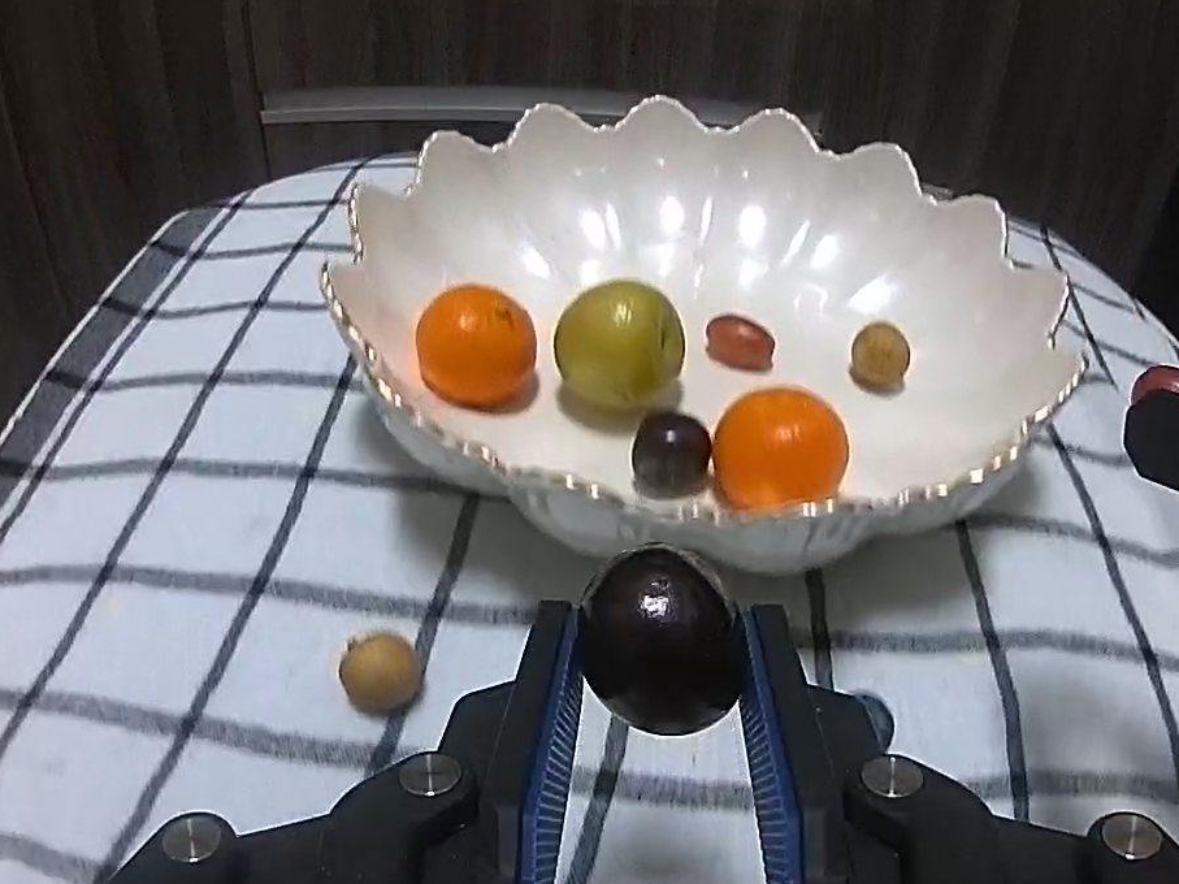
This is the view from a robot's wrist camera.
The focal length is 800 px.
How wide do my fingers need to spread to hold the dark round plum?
2.8 cm
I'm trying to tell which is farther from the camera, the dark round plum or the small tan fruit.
the small tan fruit
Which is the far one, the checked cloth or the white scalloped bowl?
the white scalloped bowl
